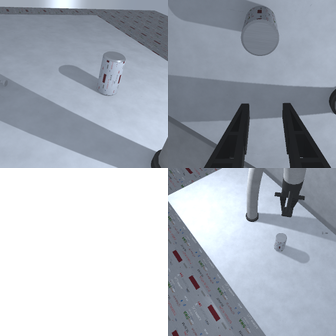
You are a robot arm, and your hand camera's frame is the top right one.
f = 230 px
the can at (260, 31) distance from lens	383 millimetres.
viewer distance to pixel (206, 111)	624 millimetres.
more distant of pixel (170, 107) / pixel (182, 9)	Pixel (170, 107).
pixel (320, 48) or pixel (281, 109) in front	Pixel (320, 48).
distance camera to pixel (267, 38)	389 millimetres.
